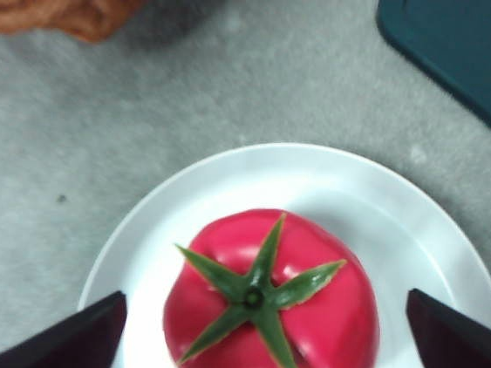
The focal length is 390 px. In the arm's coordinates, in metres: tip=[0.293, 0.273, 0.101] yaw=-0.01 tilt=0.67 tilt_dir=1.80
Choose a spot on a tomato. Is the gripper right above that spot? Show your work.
Tomato: pixel (273, 314)
Spot straight below the gripper: (270, 302)
Offset right in the image ≈ 0.001 m
Offset up in the image ≈ -0.003 m
Image right, in the arm's axes = (cos(yaw), sin(yaw)) = (cos(-0.01), sin(-0.01)) = (1.000, -0.010)
Image up, in the arm's axes = (-sin(yaw), cos(yaw)) = (0.010, 1.000)
Move = offset right × image right + offset up × image up = 0.001 × (1.000, -0.010) + (-0.003) × (0.010, 1.000) = (0.001, -0.003) m
Goal = tip + move = (0.293, 0.273) + (0.001, -0.003) = (0.294, 0.270) m
Distance to move = √(0.001² + (-0.003)²) = 0.003 m
Lined up (within 0.02 m)? 0.003 < 0.02, so yes
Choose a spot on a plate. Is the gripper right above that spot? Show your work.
Plate: pixel (418, 227)
Spot straight below the gripper: (270, 302)
Offset right in the image ≈ 0.058 m
Offset up in the image ≈ 0.037 m
Image right, in the arm's axes = (cos(yaw), sin(yaw)) = (cos(-0.01), sin(-0.01)) = (1.000, -0.010)
Image up, in the arm's axes = (-sin(yaw), cos(yaw)) = (0.010, 1.000)
Move = offset right × image right + offset up × image up = 0.058 × (1.000, -0.010) + 0.037 × (0.010, 1.000) = (0.058, 0.036) m
Goal = tip + move = (0.293, 0.273) + (0.058, 0.036) = (0.351, 0.309) m
Distance to move = √(0.058² + 0.036²) = 0.068 m
Lined up (within 0.02 m)? 0.068 ≥ 0.02, so no
